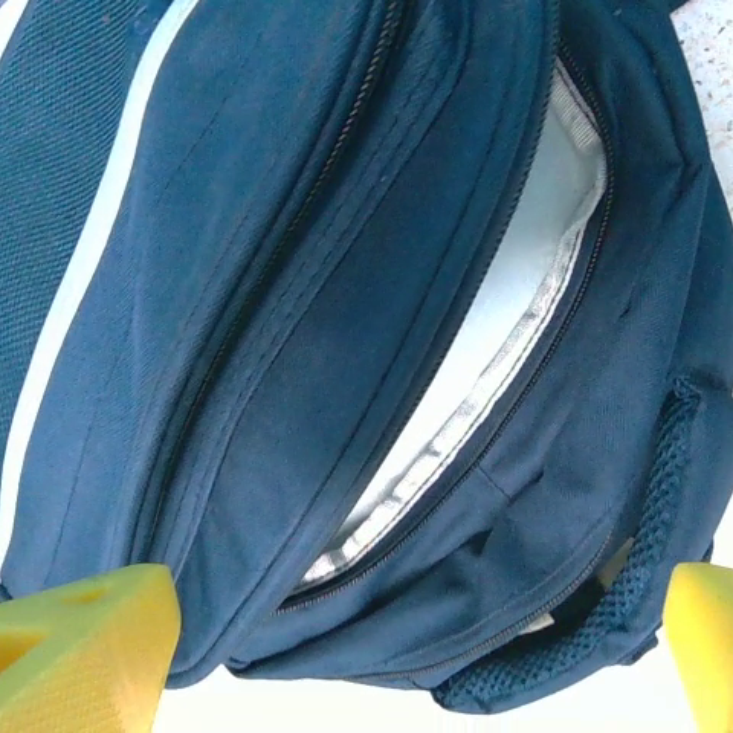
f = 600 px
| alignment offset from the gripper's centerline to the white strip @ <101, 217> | Left 85 millimeters, up 39 millimeters |
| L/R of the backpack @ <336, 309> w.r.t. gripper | Left |
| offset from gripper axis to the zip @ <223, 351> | Left 40 millimeters, up 22 millimeters |
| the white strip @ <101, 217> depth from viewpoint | 158 millimeters |
